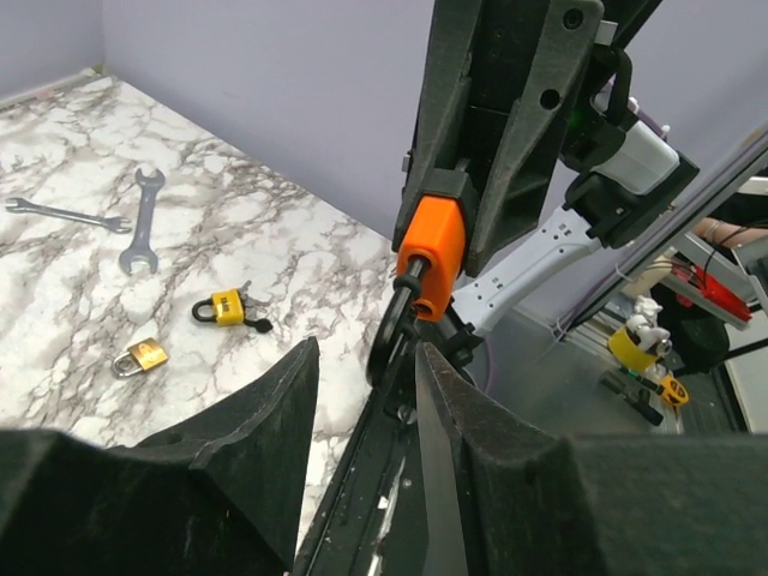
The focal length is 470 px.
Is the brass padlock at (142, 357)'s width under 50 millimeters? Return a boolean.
true
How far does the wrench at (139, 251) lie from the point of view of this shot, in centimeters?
66.4
